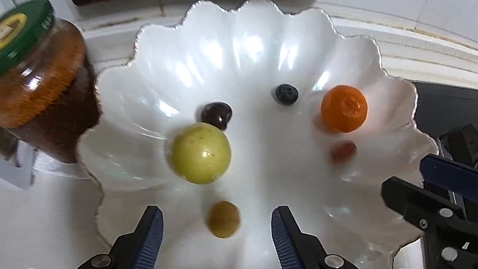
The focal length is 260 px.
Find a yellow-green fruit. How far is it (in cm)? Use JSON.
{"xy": [202, 153], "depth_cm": 18.6}
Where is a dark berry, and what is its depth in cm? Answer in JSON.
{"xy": [216, 115], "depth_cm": 22.0}
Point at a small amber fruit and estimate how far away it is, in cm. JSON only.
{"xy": [343, 105], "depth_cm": 20.7}
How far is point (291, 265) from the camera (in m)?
0.08
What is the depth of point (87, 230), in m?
0.21
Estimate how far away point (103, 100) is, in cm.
18.9
